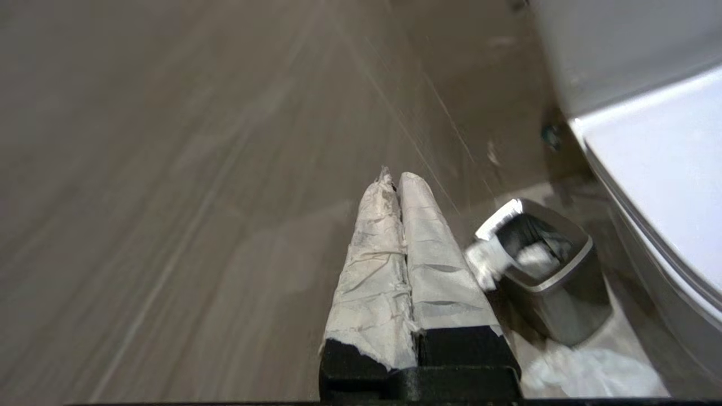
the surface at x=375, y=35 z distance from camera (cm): 72.0
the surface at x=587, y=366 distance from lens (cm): 82.1
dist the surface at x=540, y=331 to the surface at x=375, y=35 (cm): 79.1
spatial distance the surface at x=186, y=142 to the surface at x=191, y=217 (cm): 5.7
